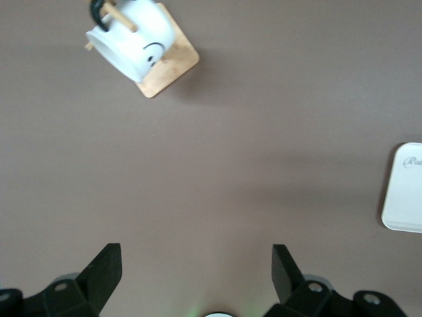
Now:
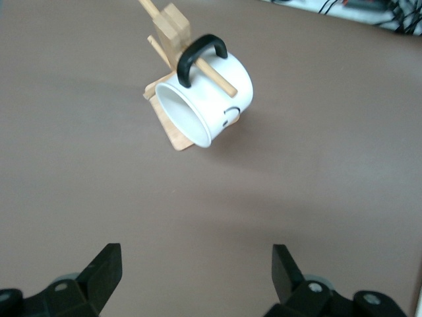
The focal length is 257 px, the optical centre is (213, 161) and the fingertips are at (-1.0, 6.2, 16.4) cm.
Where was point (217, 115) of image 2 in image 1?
[139, 53]
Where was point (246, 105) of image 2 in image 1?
[169, 40]
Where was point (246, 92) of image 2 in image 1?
[163, 27]
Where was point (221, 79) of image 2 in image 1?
[123, 16]
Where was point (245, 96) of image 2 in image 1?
[164, 31]
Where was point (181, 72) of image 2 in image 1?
[95, 18]
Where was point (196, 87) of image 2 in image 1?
[113, 30]
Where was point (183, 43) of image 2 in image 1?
out of view
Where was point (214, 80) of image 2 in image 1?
[119, 20]
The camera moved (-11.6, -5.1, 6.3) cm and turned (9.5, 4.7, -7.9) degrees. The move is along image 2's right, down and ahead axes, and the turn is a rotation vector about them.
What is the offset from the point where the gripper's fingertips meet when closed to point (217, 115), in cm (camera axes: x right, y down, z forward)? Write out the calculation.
Same point in image 1: (139, 53)
Lens distortion: small
Without the rotation = (139, 53) rotated by (-9.5, -4.7, 7.9) degrees = (133, 88)
Parallax in x = 133 - 217 = -84 px
Pixels from centre = 133 - 213 = -80 px
Depth = (focal length * move right - pixels from centre * move ahead) / parallax = (257 * (-11.6) - (-80) * 6.3) / (-84) = (-2981.2 - (-504)) / (-84) = -2477.2 / (-84) = 29.5 cm
Right of the camera = (x - centre x) * depth / focal length = (217 - 213) * 29.5 / 257 = 0.5 cm
Down from the camera = (y - centre y) * depth / focal length = (115 - 161) * 29.5 / 257 = -5.3 cm
From the fingertips = (right, down, depth) - fingertips = (0.5, -5.3, 29.5) - (-1.0, 6.2, 16.4) = (1.5, -11.5, 13.1) cm
Would the fingertips close on that exact spot? no
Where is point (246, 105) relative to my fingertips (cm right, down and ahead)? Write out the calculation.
Same point in image 1: (169, 40)
Lens distortion: small
Without the rotation = (169, 40) rotated by (-9.5, -4.7, 7.9) degrees = (164, 81)
Parallax in x = 164 - 246 = -82 px
Pixels from centre = 164 - 213 = -49 px
Depth = (focal length * move right - pixels from centre * move ahead) / parallax = (257 * (-11.6) - (-49) * 6.3) / (-82) = (-2981.2 - (-308.7)) / (-82) = -2672.5 / (-82) = 32.6 cm
Right of the camera = (x - centre x) * depth / focal length = (246 - 213) * 32.6 / 257 = 4.2 cm
Down from the camera = (y - centre y) * depth / focal length = (105 - 161) * 32.6 / 257 = -7.1 cm
From the fingertips = (right, down, depth) - fingertips = (4.2, -7.1, 32.6) - (-1.0, 6.2, 16.4) = (5.2, -13.3, 16.2) cm
Would the fingertips close on that exact spot? no
